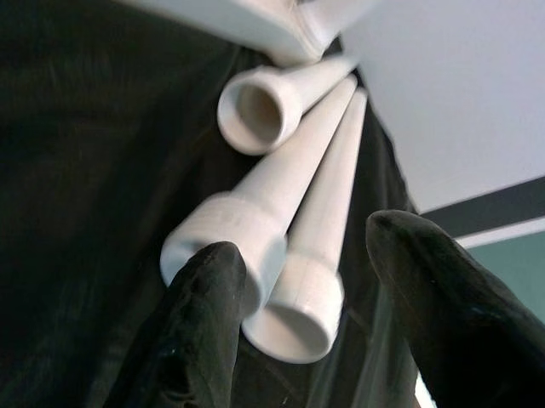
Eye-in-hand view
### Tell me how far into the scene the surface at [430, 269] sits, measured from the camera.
2.6 in

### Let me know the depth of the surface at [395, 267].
3.1 in

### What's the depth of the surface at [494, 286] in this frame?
2.4 in

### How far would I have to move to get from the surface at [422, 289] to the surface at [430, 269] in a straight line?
0.2 in

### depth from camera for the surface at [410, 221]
3.2 in

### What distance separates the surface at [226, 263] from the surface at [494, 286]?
2.2 in

